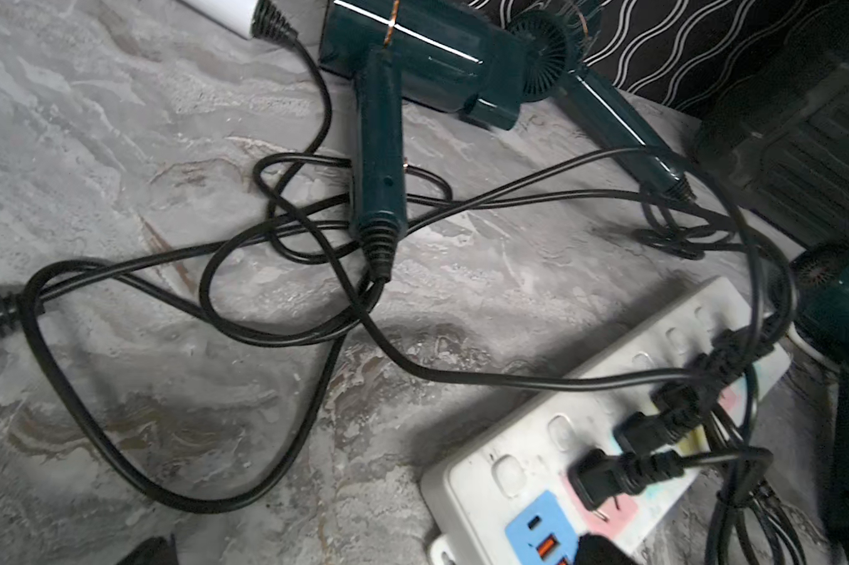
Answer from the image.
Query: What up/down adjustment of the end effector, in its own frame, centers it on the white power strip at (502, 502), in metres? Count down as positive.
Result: 0.065
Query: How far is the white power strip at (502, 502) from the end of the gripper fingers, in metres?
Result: 0.113
